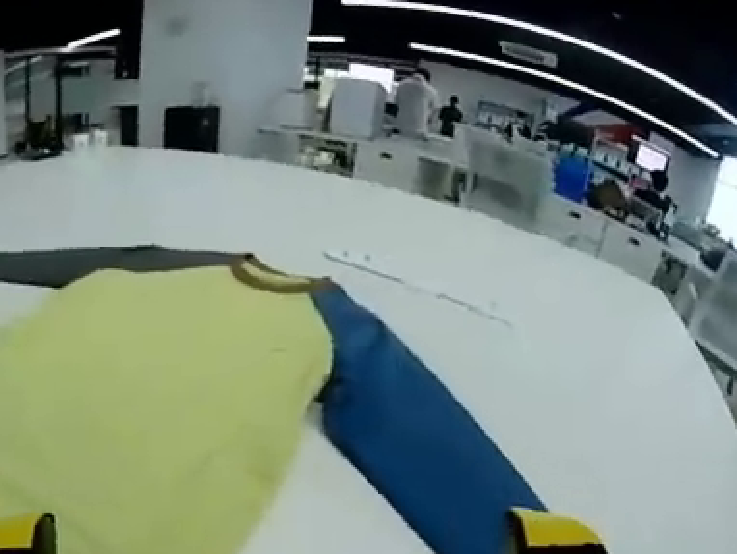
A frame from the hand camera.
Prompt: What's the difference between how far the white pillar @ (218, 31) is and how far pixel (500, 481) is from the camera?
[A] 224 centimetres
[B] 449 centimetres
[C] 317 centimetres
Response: A

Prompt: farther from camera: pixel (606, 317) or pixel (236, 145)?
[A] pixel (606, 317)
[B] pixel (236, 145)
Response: B

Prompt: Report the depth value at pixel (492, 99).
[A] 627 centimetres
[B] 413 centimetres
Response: A

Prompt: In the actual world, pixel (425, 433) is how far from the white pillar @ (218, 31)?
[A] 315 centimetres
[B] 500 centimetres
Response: A

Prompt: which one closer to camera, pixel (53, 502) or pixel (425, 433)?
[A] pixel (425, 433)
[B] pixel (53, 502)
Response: B

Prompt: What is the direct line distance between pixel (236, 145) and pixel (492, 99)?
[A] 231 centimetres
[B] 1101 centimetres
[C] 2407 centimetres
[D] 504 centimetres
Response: D

